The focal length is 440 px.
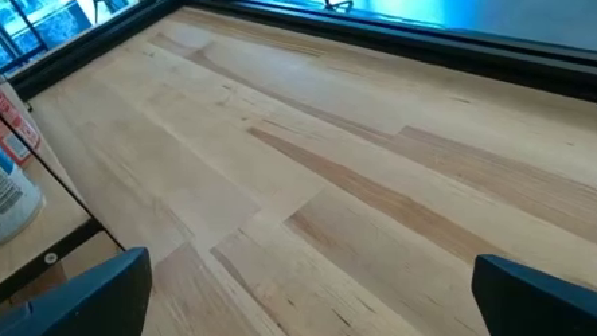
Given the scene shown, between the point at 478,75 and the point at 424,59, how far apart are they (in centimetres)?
5.2

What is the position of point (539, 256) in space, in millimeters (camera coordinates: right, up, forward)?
(117, -43, 214)

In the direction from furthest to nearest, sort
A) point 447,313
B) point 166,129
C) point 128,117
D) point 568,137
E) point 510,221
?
point 128,117 → point 166,129 → point 568,137 → point 510,221 → point 447,313

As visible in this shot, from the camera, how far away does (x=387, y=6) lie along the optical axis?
252.9 centimetres

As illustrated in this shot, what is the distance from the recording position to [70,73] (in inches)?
25.50

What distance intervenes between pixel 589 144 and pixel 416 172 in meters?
0.096

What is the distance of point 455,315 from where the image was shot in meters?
0.204

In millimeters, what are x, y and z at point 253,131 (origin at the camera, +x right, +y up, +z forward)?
(-39, 31, 376)

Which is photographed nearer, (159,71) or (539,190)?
(539,190)

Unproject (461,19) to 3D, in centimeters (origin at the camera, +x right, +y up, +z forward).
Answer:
(77.3, 70.2, 216.0)

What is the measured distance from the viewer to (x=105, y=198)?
37.0cm

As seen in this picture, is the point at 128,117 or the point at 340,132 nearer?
the point at 340,132

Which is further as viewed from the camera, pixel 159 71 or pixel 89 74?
pixel 89 74

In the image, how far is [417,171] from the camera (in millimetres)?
282

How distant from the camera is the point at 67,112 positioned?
0.540 metres

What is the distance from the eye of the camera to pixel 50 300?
0.072 metres

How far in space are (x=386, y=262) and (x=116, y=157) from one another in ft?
0.961

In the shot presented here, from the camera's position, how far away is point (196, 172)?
0.355 m

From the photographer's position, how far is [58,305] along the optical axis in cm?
7.0

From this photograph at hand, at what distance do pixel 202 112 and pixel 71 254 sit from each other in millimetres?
179

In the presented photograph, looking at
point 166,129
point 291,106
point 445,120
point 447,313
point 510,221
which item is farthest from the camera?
point 166,129

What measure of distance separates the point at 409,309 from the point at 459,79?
198 millimetres

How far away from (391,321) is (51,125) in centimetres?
48.3
